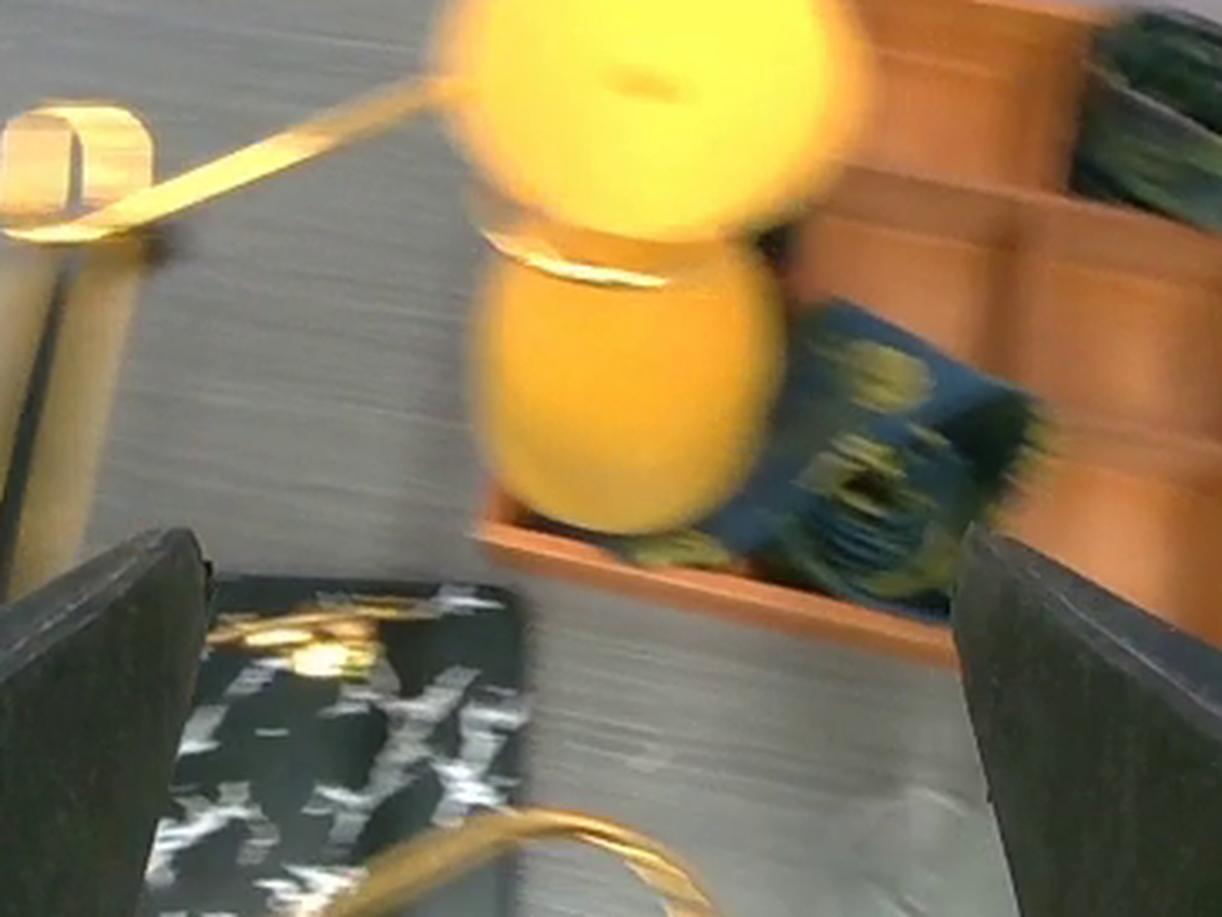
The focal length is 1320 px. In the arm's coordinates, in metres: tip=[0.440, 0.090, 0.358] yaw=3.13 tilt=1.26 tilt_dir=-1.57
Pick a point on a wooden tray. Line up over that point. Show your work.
Wooden tray: at (1136, 320)
Spot straight below the gripper: (602, 820)
Offset right in the image ≈ 0.210 m
Offset up in the image ≈ 0.186 m
Image right, in the arm's axes = (cos(yaw), sin(yaw)) = (cos(3.13), sin(3.13)) = (-1.000, 0.012)
Image up, in the arm's axes = (-sin(yaw), cos(yaw)) = (-0.012, -1.000)
Move = offset right · image right + offset up · image up = 0.210 · (-1.000, 0.012) + 0.186 · (-0.012, -1.000) = (-0.212, -0.183) m
New position = tip + move = (0.440, 0.090) + (-0.212, -0.183) = (0.228, -0.093) m
Length of the move = √((-0.212)² + (-0.183)²) = 0.280 m
Lined up to begin with (within 0.02 m)? 0.280 ≥ 0.02, so no
